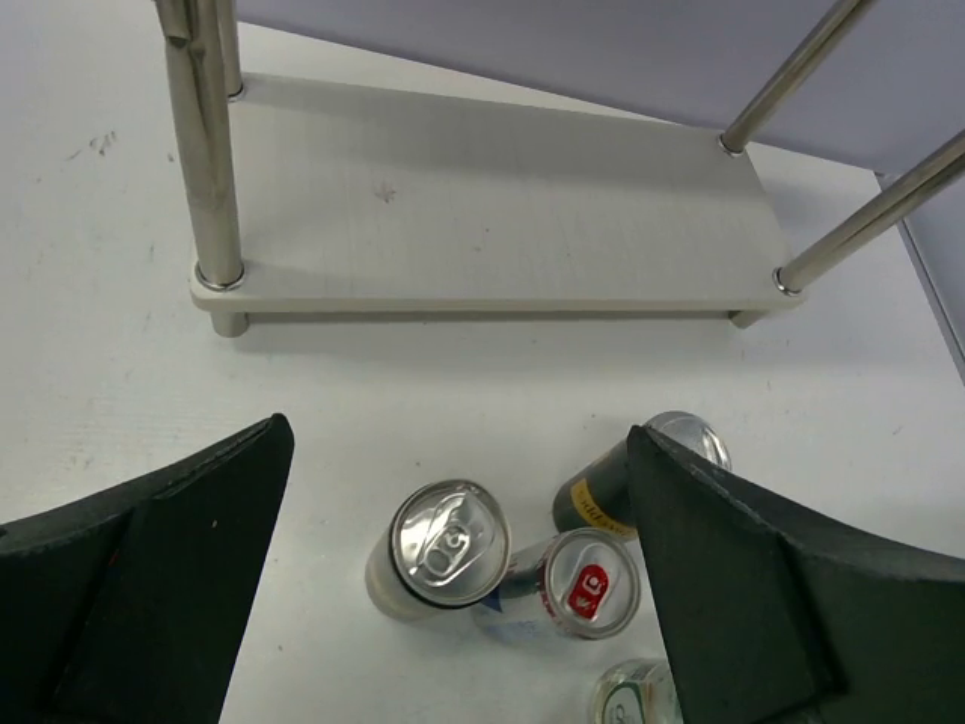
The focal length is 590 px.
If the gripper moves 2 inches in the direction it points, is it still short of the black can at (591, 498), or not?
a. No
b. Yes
b
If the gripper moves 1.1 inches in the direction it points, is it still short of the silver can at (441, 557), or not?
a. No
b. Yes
a
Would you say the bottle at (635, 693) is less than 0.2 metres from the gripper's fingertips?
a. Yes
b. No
b
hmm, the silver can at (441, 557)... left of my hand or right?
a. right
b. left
b
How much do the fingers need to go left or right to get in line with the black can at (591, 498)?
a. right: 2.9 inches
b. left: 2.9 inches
a
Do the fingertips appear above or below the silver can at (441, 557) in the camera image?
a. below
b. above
b
